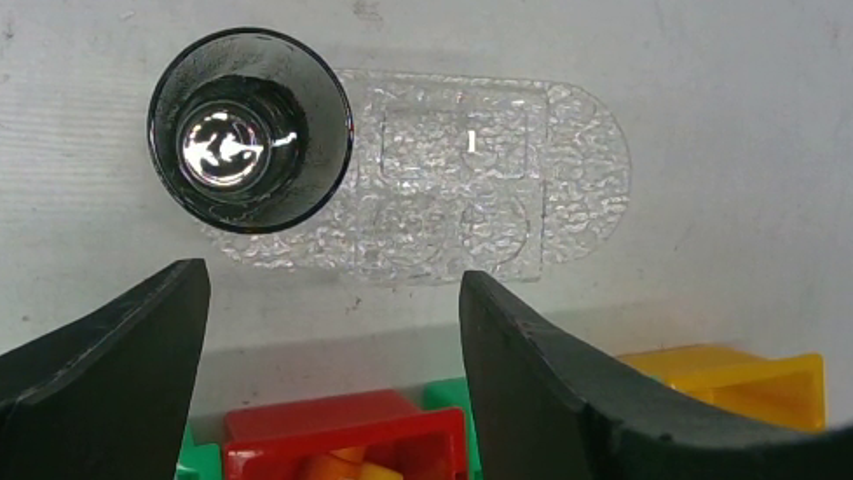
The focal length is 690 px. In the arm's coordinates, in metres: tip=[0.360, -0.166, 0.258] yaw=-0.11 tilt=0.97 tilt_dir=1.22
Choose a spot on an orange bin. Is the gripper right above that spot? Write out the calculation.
Orange bin: at (782, 393)
Going straight down, the gripper lands at: (205, 247)
Gap right in the image ≈ 0.352 m
Gap up in the image ≈ -0.090 m
Image right, in the arm's axes = (cos(yaw), sin(yaw)) = (cos(-0.11), sin(-0.11)) = (0.994, -0.110)
Image up, in the arm's axes = (-sin(yaw), cos(yaw)) = (0.110, 0.994)
Move = gap right × image right + gap up × image up = 0.352 × (0.994, -0.110) + (-0.090) × (0.110, 0.994) = (0.340, -0.128) m
Goal = tip + move = (0.360, -0.166) + (0.340, -0.128) = (0.700, -0.294) m
Distance to move = √(0.340² + (-0.128)²) = 0.363 m
Lined up (within 0.02 m)? 0.363 ≥ 0.02, so no
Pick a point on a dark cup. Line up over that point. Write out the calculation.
Dark cup: at (250, 123)
Going straight down, the gripper lands at: (205, 247)
Gap right in the image ≈ 0.018 m
Gap up in the image ≈ 0.064 m
Image right, in the arm's axes = (cos(yaw), sin(yaw)) = (cos(-0.11), sin(-0.11)) = (0.994, -0.110)
Image up, in the arm's axes = (-sin(yaw), cos(yaw)) = (0.110, 0.994)
Move = gap right × image right + gap up × image up = 0.018 × (0.994, -0.110) + 0.064 × (0.110, 0.994) = (0.025, 0.062) m
Goal = tip + move = (0.360, -0.166) + (0.025, 0.062) = (0.385, -0.104) m
Distance to move = √(0.025² + 0.062²) = 0.067 m
Lined up already (within 0.02 m)? 0.067 ≥ 0.02, so no
